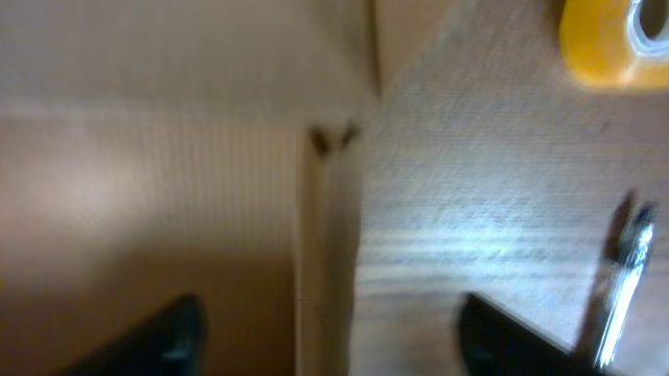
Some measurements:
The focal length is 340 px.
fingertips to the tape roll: right: 98 millimetres, then up: 70 millimetres, then forward: 60 millimetres
